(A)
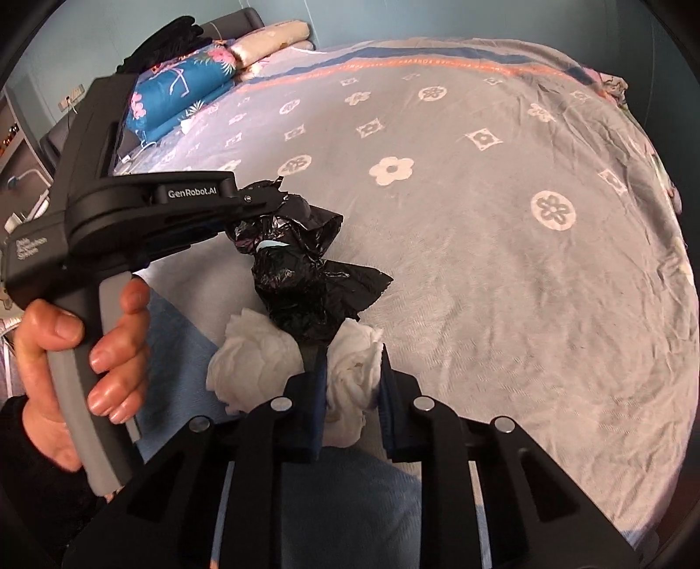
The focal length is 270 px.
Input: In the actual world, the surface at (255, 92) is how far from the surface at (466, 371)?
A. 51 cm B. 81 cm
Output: B
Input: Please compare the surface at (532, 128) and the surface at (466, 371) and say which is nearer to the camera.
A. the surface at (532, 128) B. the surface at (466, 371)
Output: B
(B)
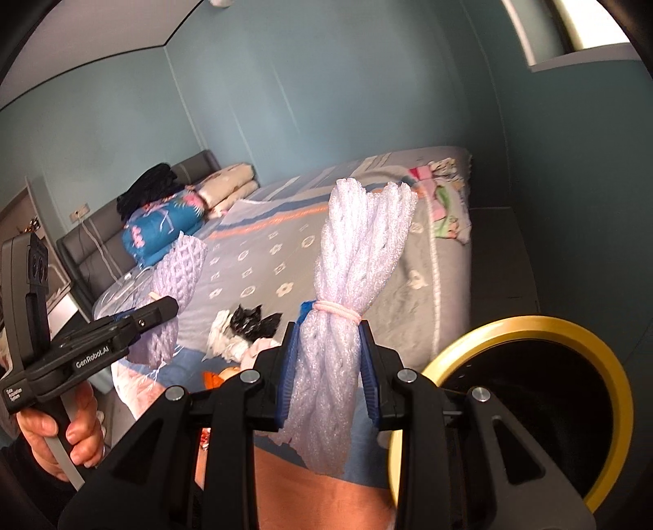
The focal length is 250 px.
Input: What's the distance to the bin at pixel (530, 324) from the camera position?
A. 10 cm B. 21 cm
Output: B
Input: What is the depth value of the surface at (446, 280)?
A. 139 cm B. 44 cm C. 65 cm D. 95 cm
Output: B
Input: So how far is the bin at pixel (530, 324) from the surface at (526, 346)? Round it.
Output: 3 cm
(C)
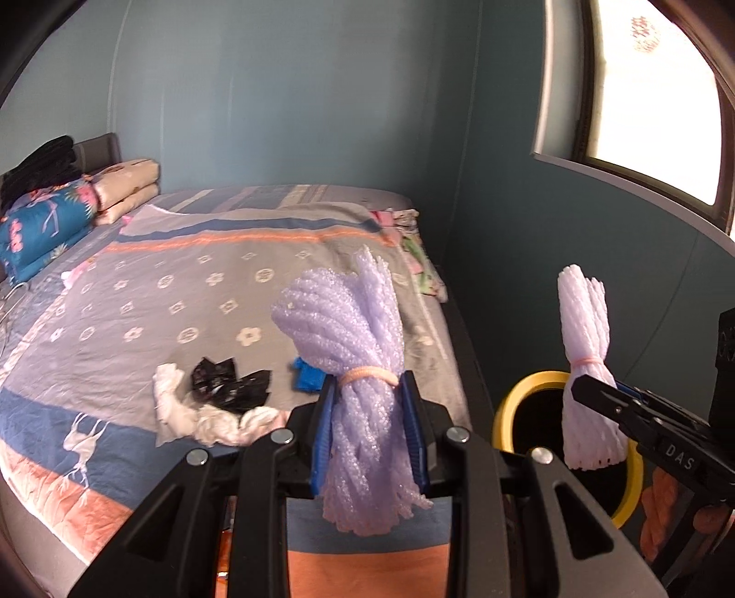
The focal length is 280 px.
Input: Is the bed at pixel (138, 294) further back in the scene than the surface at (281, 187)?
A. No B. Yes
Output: A
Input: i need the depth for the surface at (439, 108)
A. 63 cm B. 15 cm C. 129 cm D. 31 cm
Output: C
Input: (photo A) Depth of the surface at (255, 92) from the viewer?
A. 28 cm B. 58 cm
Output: B
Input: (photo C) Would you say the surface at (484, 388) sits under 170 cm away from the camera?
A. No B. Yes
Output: B
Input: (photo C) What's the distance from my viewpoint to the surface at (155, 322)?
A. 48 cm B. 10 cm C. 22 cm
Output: A
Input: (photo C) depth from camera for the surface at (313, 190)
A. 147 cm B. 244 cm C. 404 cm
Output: A
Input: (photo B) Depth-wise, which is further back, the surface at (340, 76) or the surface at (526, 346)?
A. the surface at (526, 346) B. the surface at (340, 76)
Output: B
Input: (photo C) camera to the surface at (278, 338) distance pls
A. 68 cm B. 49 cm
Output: B
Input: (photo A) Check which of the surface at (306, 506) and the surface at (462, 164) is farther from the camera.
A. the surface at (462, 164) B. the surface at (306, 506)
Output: A
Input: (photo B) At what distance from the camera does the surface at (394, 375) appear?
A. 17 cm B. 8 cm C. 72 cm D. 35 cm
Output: B
